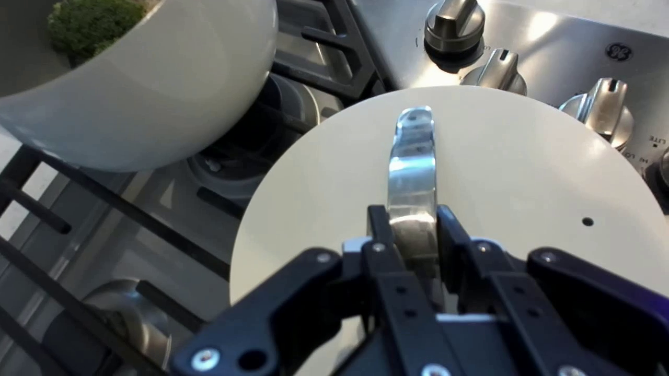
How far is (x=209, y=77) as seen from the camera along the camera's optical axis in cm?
20.6

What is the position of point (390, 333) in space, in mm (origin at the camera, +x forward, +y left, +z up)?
(83, -11, -31)

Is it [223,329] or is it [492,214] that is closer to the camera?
[223,329]

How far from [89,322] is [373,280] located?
0.807 ft

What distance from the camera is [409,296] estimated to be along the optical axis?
0.095 meters

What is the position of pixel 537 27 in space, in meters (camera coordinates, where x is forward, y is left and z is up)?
(0.284, -0.147, 0.120)

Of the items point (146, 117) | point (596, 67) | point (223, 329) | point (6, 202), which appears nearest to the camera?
point (223, 329)

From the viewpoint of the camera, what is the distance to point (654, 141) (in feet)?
0.782

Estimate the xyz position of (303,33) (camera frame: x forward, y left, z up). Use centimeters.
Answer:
(28.2, 2.5, 11.5)

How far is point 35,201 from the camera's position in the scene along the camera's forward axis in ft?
0.966

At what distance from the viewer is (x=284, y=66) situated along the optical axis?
0.275m

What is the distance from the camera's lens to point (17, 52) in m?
0.282

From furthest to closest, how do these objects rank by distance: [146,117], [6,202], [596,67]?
1. [6,202]
2. [596,67]
3. [146,117]

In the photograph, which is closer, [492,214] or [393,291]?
[393,291]

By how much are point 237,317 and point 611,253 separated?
153 millimetres

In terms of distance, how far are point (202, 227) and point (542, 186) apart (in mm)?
255

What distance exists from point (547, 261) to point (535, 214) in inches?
2.26

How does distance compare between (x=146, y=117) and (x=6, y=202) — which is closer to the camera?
(x=146, y=117)

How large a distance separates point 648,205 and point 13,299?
1.481ft

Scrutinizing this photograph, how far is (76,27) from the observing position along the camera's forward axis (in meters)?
0.275

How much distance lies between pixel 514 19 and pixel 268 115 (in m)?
0.199

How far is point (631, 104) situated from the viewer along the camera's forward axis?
249 millimetres

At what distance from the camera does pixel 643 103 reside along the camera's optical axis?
24.8 centimetres
